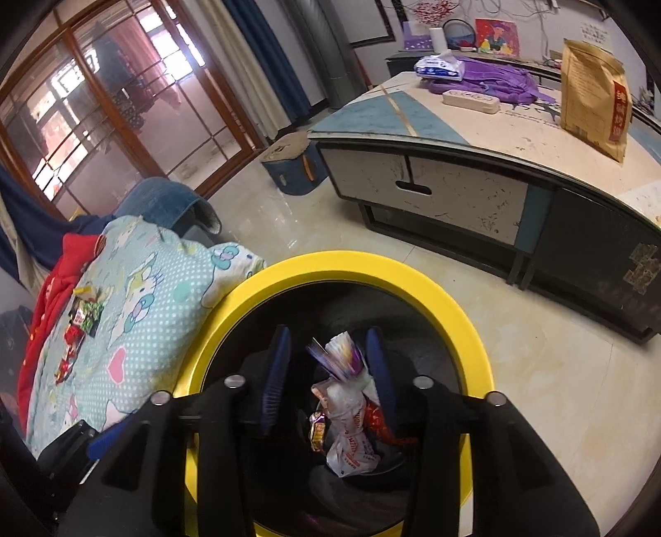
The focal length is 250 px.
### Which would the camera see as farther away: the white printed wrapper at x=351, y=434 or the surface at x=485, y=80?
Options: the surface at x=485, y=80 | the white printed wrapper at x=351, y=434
the surface at x=485, y=80

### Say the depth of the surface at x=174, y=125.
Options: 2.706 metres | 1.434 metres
1.434 metres

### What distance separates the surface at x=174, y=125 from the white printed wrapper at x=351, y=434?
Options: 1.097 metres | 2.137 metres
2.137 metres

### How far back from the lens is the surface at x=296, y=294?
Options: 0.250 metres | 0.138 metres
0.250 metres

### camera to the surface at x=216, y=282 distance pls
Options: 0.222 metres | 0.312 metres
0.222 metres

